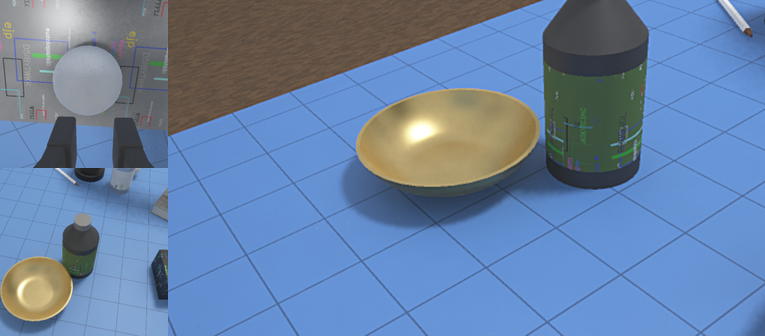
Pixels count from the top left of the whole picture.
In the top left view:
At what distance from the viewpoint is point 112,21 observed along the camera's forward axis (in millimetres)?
167

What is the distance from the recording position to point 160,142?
24.5cm

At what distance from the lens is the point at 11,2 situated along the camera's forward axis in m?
0.164

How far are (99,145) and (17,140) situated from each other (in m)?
0.107

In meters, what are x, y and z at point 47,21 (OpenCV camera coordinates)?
(-0.032, -0.055, 0.169)

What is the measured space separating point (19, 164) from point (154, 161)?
0.184 meters

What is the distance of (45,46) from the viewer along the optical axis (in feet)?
0.580

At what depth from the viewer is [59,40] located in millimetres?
174

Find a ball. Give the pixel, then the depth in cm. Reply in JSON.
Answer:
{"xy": [87, 80], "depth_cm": 12.9}

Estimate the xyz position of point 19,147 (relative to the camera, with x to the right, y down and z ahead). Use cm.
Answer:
(-8.4, 8.3, 25.3)

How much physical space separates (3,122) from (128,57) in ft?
0.558

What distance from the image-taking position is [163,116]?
200 mm

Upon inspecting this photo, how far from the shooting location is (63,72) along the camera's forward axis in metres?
0.136

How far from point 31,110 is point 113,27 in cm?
11.7

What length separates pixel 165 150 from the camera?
0.249 metres

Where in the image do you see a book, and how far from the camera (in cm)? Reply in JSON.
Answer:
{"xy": [51, 28], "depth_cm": 17.1}
